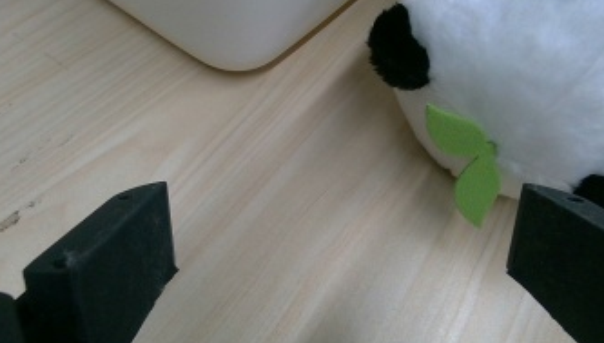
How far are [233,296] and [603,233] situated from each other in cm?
13.3

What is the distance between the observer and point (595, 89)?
129 millimetres

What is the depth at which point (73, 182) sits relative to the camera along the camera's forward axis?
0.182m

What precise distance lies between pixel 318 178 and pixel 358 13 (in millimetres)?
133

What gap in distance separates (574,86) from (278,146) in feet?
0.417

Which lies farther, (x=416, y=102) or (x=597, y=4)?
(x=416, y=102)

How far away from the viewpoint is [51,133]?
19.4 cm

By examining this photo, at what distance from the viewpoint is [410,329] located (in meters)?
0.161

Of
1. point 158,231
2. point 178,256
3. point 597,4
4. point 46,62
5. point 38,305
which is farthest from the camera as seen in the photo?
point 46,62

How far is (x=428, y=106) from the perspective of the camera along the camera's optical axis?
14.7cm

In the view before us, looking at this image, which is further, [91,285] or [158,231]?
[158,231]

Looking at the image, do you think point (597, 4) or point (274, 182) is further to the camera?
point (274, 182)

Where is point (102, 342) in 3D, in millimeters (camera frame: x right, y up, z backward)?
(-34, -29, -67)

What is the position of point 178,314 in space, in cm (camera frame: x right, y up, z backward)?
(-4.9, -5.7, -15.6)

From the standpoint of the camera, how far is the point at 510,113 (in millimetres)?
142

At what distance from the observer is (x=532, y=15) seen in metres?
0.132

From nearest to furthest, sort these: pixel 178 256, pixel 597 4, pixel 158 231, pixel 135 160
pixel 158 231
pixel 597 4
pixel 178 256
pixel 135 160

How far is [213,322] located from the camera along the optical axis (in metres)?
0.156

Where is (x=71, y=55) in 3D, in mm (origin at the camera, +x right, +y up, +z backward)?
(-130, 65, -221)

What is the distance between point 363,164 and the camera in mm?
202

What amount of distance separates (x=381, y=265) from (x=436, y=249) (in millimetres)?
28

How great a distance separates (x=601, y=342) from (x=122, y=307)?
8.4cm

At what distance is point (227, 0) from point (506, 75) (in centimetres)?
12.3
